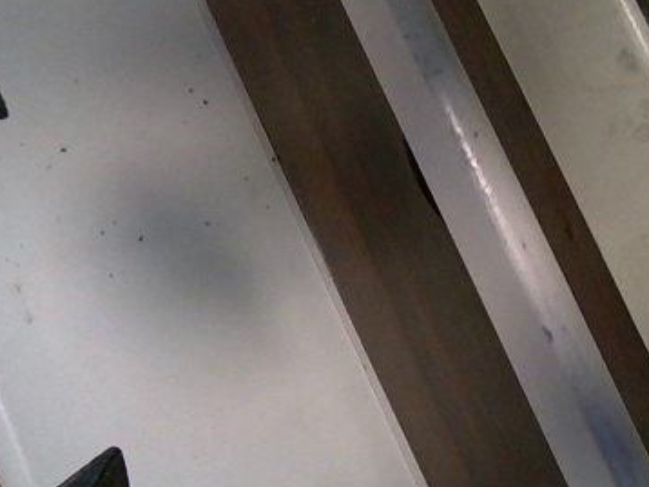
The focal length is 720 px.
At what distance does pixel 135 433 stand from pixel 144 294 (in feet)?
0.159

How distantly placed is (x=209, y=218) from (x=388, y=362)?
85 millimetres

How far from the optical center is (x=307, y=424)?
0.255 meters

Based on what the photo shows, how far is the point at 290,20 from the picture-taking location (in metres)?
0.224

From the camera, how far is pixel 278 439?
0.821 ft

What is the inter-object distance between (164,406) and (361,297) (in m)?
0.077

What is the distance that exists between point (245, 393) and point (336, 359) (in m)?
0.036

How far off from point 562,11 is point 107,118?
19.8 cm

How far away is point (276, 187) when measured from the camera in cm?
28.1

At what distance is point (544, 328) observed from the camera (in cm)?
10.0

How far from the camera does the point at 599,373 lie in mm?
99

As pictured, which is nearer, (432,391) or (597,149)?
(597,149)

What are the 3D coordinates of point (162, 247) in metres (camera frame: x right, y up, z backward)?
(-0.058, -0.002, -0.262)

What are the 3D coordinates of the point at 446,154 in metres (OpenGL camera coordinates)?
(0.018, 0.013, -0.108)

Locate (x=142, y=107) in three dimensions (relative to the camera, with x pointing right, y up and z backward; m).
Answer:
(-0.068, 0.050, -0.278)

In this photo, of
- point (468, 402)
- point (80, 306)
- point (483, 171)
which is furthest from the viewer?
point (80, 306)

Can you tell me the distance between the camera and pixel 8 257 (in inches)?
9.75

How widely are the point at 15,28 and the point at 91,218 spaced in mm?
78

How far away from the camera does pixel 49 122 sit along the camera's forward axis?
26.7 cm

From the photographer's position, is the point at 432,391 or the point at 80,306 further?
the point at 80,306

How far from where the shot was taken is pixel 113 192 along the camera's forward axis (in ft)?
0.867

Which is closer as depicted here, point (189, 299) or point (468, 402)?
point (468, 402)

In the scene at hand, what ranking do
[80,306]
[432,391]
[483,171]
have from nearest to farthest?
[483,171], [432,391], [80,306]
